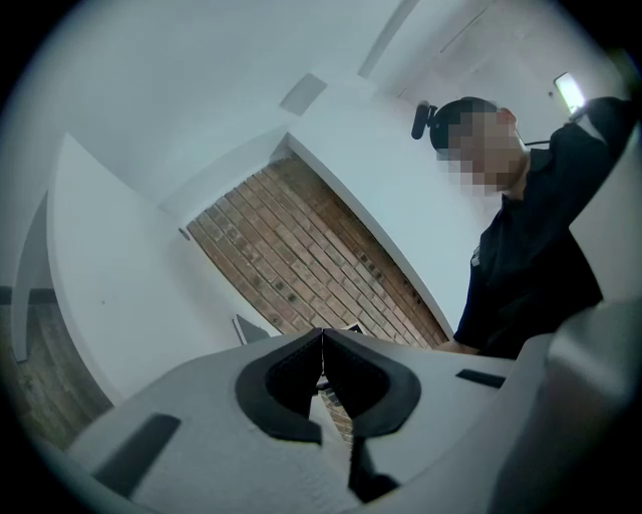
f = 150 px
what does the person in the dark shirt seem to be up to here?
Unclear, maybe handling or demoing the gripper
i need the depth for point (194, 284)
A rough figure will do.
I'd estimate 32 centimeters.
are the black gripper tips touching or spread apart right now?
touching, closed
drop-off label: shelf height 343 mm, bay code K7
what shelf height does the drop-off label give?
343 mm
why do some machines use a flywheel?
It stores rotational energy and smooths out changes in speed.
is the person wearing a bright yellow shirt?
No, the shirt is dark.
